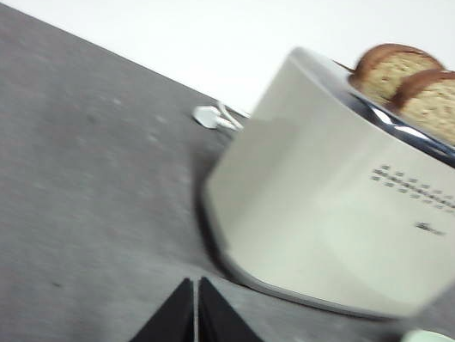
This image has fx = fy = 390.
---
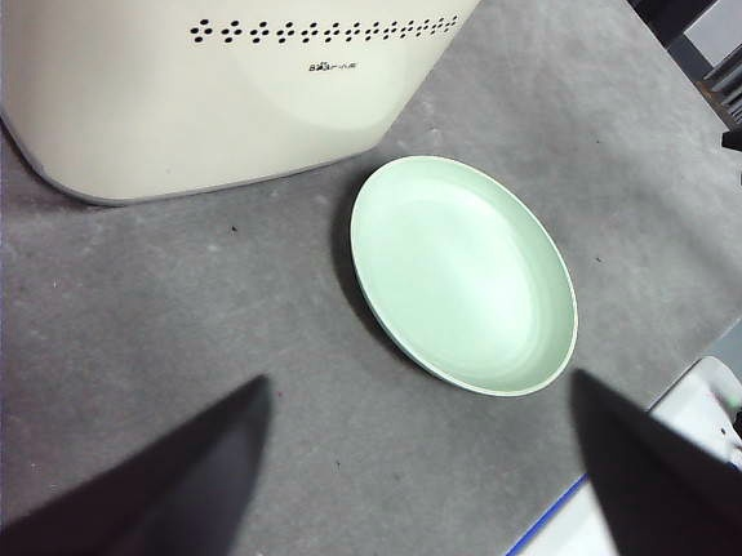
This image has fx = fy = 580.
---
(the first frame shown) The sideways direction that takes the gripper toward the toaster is right.
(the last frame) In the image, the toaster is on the left.
